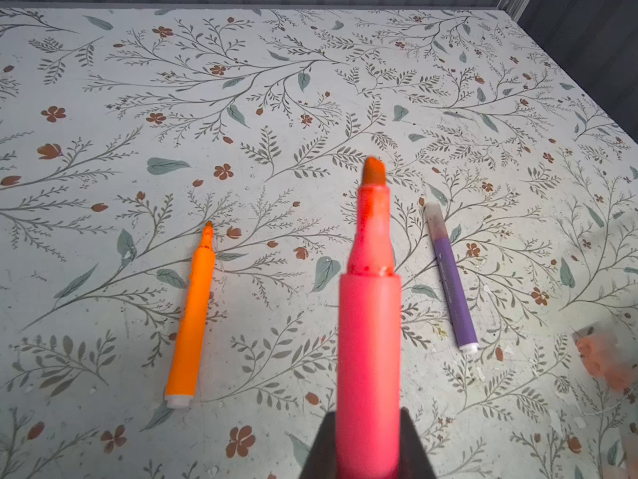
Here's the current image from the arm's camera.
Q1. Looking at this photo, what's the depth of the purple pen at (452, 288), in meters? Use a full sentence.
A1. The estimated depth of the purple pen at (452, 288) from the camera is 0.257 meters.

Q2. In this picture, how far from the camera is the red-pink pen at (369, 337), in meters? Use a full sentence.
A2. The red-pink pen at (369, 337) appears at a camera distance of 0.068 meters.

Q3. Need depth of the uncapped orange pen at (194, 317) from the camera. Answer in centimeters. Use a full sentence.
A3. The uncapped orange pen at (194, 317) appears at a camera distance of 22.0 centimeters.

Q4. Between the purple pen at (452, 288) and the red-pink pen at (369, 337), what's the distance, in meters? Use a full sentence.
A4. The purple pen at (452, 288) and the red-pink pen at (369, 337) sit about 0.216 meters from each other.

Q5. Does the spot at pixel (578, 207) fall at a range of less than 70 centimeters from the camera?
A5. Yes.

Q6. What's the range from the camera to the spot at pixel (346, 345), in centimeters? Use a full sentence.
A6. Seen from the camera, the spot at pixel (346, 345) lies at a depth of 6.9 centimeters.

